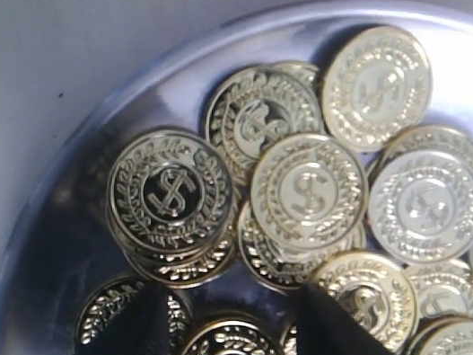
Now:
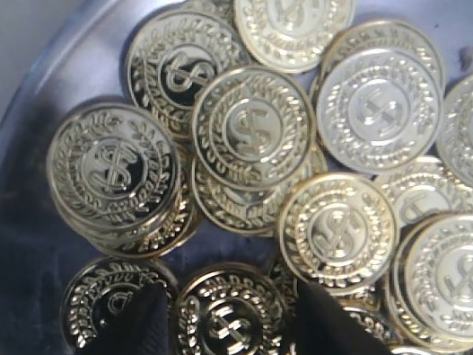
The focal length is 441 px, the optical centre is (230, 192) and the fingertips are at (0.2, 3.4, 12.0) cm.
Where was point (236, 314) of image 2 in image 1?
out of view
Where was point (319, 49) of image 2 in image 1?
[385, 137]
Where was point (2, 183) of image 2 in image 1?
[62, 181]
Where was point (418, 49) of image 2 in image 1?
out of view
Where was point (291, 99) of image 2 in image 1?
[352, 174]
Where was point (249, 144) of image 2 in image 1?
[302, 205]
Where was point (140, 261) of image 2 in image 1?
[166, 288]
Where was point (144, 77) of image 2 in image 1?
[223, 118]
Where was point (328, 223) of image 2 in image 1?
[355, 298]
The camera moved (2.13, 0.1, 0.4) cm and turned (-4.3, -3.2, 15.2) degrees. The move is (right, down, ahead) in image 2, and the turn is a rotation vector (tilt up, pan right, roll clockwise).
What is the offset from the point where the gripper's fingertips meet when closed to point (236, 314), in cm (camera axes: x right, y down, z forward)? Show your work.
In image 1: out of view, so can't triangulate
Depth: about 12.2 cm
Right of the camera = (x - centre x) * depth / focal length = (236 - 230) * 12.2 / 441 = 0.2 cm
Down from the camera = (y - centre y) * depth / focal length = (314 - 192) * 12.2 / 441 = 3.4 cm
From the fingertips = (right, down, depth) - fingertips = (0.2, 3.4, 12.2) - (0.2, 3.4, 12.0) = (0.0, 0.0, 0.2) cm
Would the fingertips close on that exact spot? yes
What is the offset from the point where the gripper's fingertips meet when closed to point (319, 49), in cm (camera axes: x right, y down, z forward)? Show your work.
In image 1: (385, 137)
Lens distortion: small
Without the rotation = (385, 137) rotated by (4.3, 3.2, -15.2) degrees = (390, 58)
Disparity in x = 390 - 319 = 71 px
Pixels from centre = 390 - 230 = 160 px
Depth = (focal length * move right - pixels from centre * move ahead) / disparity = (441 * 2.13 - 160 * 0.4) / 71 = (939.33 - 64) / 71 = 875.33 / 71 = 12.3 cm
Right of the camera = (x - centre x) * depth / focal length = (319 - 230) * 12.3 / 441 = 2.5 cm
Down from the camera = (y - centre y) * depth / focal length = (49 - 192) * 12.3 / 441 = -4.0 cm
From the fingertips = (right, down, depth) - fingertips = (2.5, -4.0, 12.3) - (0.2, 3.4, 12.0) = (2.3, -7.4, 0.3) cm
Would the fingertips close on that exact spot? no
